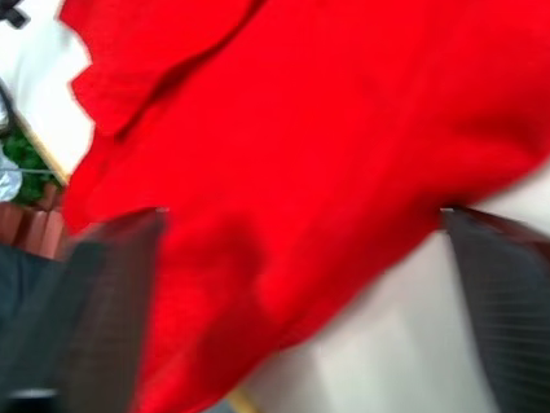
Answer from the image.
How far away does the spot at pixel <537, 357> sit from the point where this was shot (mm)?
71 millimetres

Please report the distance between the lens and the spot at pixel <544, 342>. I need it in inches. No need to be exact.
3 inches

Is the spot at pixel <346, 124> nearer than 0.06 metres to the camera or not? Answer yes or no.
no

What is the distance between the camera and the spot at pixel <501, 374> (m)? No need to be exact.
0.08 metres

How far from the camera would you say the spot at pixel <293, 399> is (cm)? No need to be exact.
12 centimetres

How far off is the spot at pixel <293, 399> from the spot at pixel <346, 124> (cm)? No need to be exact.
7 centimetres

